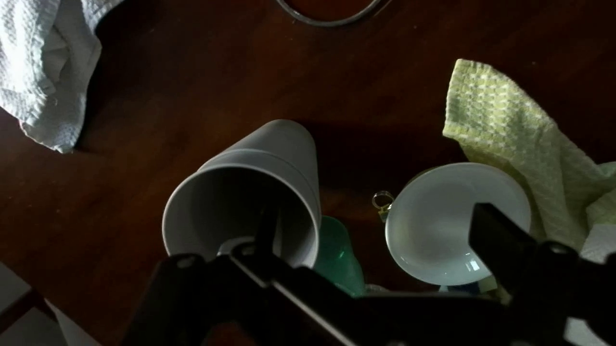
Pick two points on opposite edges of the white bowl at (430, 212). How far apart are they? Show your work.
True span ≈ 13.5 cm
Edges: (410, 274), (500, 170)
Span in pixels = √((500 − 410)² + (274 − 170)²) = 138 px
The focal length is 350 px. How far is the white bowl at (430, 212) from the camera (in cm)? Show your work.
Distance from the camera = focal length × true span ÷ span in pixels = 350 × 13.5 ÷ 138 = 34.2 cm
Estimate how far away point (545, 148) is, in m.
0.319
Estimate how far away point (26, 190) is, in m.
0.418
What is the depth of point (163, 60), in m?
0.361
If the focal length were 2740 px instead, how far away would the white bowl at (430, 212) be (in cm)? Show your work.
Distance from the camera = focal length × true span ÷ span in pixels = 2740 × 13.5 ÷ 138 = 268.0 cm
